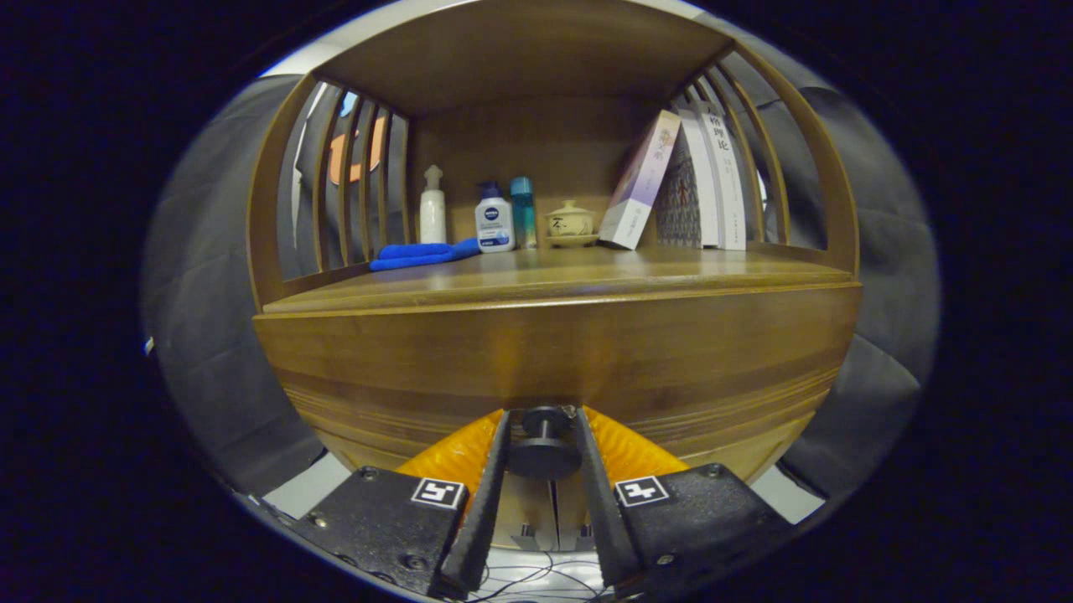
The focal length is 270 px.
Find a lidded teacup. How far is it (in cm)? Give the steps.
Location: (570, 223)
Edges: (547, 224), (594, 222)
Size in the image = sqrt((594 - 547)^2 + (224 - 222)^2) = 47 px
Physical size: about 7.0 cm
Distance from the camera = focal length * physical size / size in the image = 270 * 7.0 / 47 = 40.2 cm
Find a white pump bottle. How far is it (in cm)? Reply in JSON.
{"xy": [432, 205], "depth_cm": 40.7}
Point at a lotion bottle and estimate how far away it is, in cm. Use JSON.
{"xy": [495, 223], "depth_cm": 41.3}
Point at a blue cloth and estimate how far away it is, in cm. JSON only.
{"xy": [419, 254], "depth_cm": 32.9}
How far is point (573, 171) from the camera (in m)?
0.417
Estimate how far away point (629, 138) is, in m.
0.385
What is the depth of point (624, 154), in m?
0.397
